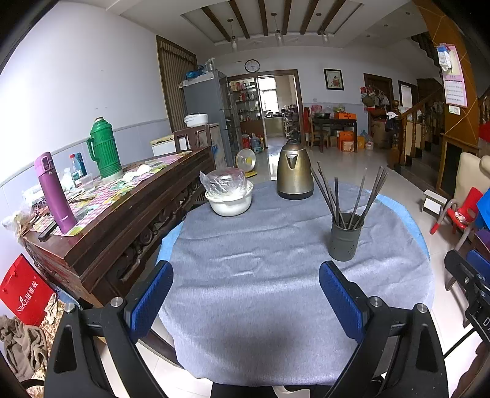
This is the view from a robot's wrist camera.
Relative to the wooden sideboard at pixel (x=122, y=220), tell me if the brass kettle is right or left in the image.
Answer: right
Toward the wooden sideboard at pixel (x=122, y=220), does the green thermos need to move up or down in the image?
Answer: down
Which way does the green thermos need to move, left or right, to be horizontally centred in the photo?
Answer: right
